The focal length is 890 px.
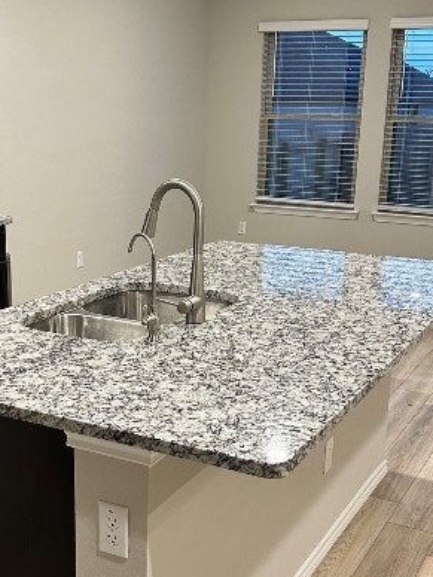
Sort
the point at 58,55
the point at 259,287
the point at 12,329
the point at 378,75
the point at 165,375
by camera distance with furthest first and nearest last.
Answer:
the point at 378,75, the point at 58,55, the point at 259,287, the point at 12,329, the point at 165,375

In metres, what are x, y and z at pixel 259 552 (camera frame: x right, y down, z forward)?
(0.11, 0.70, 2.35)

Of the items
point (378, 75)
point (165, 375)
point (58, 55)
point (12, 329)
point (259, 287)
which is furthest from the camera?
point (378, 75)

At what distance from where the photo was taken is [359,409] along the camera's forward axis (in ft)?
10.2

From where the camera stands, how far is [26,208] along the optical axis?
549 cm

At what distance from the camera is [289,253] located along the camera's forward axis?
3475 millimetres

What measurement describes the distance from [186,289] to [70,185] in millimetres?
3313

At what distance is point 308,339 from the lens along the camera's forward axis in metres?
2.24

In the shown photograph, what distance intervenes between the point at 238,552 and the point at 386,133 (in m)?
5.31

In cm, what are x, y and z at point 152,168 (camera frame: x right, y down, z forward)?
(-49, -91, 683)

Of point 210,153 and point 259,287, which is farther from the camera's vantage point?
point 210,153

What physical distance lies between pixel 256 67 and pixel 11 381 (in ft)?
19.4

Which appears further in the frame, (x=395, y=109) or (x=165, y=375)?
(x=395, y=109)

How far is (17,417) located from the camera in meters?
1.68

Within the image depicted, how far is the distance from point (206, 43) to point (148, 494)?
20.5ft

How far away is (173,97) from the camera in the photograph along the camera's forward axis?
23.0 ft

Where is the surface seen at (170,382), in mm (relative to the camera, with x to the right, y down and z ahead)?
(-97, 199, 1861)

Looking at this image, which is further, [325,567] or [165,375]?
[325,567]

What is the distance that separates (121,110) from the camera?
6.35 metres

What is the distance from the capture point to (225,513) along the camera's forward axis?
82.2 inches

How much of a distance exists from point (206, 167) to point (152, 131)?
3.28 feet

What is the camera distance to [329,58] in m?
7.16

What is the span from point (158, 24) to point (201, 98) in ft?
3.13
